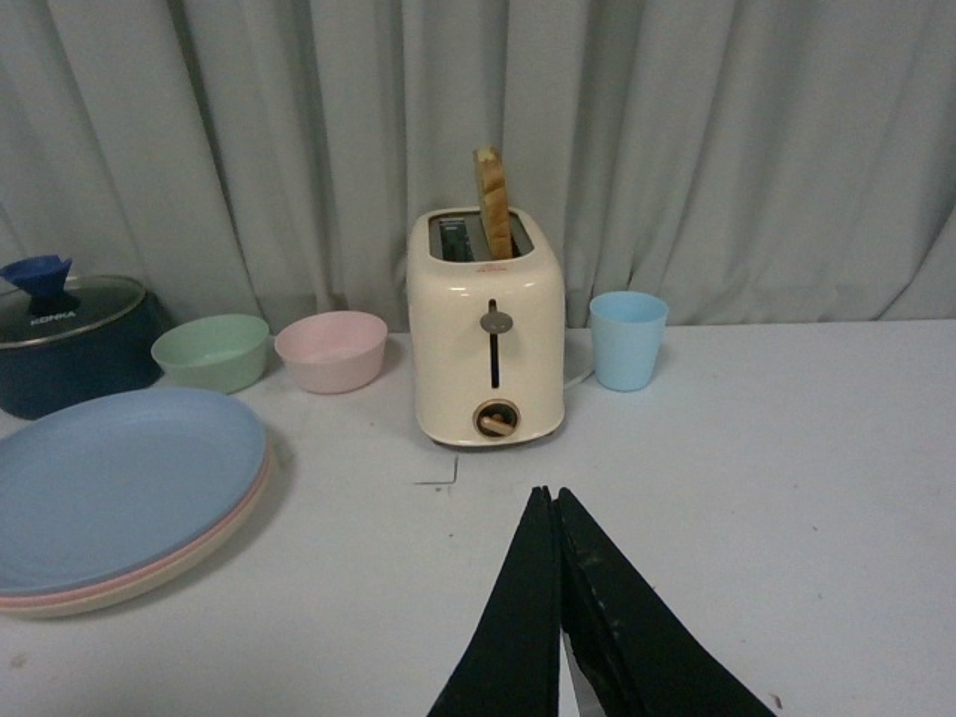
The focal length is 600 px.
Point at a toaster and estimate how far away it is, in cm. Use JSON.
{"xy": [486, 317], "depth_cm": 44.8}
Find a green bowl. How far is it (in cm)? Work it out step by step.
Position in the image: (200, 344)
Edge pixels: (153, 353), (266, 353)
Size in the image = 266 - 153 = 113 px
True size ≈ 11.7 cm
Distance = focal length · true size / size in the image = 600 · 11.7 / 113 = 62.1 cm
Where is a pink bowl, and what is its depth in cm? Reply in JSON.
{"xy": [347, 342], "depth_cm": 68.3}
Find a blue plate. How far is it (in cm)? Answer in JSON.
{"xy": [117, 478], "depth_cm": 49.8}
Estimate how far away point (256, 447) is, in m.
0.493
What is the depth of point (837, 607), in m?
0.384
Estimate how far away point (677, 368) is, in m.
0.646
